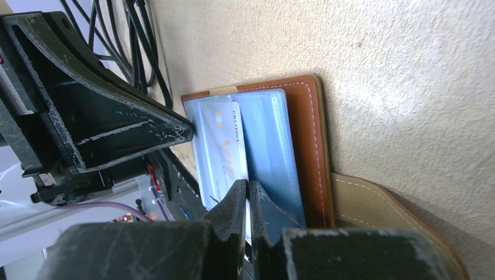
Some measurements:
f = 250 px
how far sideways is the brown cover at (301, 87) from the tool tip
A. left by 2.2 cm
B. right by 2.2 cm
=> B
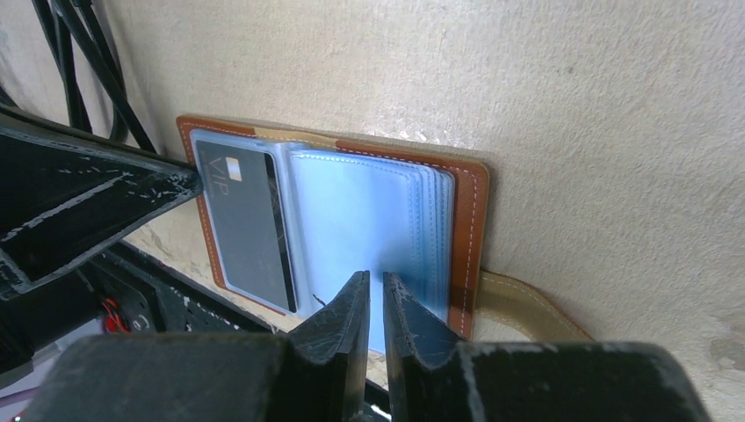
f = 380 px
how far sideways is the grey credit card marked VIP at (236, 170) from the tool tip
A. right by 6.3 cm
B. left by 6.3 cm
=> B
